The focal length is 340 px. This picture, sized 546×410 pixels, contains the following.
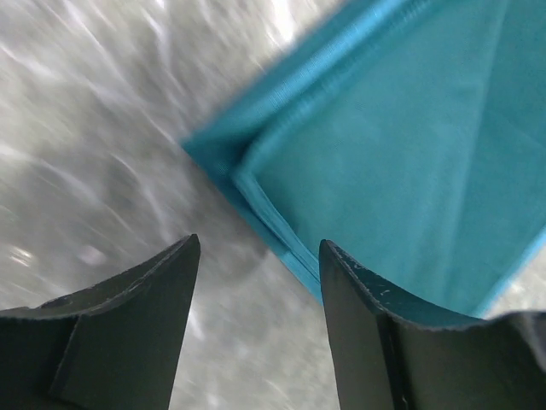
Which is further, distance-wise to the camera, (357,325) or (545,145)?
(545,145)

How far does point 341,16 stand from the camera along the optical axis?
6.06 inches

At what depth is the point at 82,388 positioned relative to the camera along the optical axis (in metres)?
0.065

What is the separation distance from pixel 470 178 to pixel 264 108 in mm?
159

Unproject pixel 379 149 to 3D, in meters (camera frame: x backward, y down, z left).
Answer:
(-0.186, -0.032, -0.060)

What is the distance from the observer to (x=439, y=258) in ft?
0.739

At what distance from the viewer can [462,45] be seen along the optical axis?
0.635 ft

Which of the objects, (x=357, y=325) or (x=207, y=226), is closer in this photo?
(x=357, y=325)

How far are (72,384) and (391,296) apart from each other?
0.072 metres

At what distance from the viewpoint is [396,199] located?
0.652 feet

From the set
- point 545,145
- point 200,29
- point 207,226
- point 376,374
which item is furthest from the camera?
point 545,145

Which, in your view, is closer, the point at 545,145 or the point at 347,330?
the point at 347,330

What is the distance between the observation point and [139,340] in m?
0.087

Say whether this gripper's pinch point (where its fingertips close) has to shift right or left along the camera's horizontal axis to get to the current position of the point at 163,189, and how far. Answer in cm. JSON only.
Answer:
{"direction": "left", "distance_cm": 4.1}

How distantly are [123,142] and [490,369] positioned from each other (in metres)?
0.136

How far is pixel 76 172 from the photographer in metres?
0.129

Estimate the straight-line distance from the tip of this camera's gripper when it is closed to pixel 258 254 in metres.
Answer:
0.022

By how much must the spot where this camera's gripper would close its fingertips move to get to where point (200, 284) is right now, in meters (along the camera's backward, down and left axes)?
(-0.012, 0.019, 0.028)

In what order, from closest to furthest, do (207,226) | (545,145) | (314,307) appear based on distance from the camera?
1. (207,226)
2. (314,307)
3. (545,145)

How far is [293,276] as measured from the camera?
0.597ft

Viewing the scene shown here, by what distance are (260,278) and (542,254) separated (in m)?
0.258

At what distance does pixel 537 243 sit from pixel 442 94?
16.9cm

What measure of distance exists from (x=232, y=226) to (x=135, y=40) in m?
0.088

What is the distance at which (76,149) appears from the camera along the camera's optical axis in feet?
0.419

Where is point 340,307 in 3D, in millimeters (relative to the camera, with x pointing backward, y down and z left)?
(-106, 32, -22)

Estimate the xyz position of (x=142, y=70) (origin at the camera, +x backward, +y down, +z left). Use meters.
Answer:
(-0.131, -0.054, 0.051)

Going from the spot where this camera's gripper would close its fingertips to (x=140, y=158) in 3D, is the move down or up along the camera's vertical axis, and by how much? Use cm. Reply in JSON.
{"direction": "up", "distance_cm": 3.8}
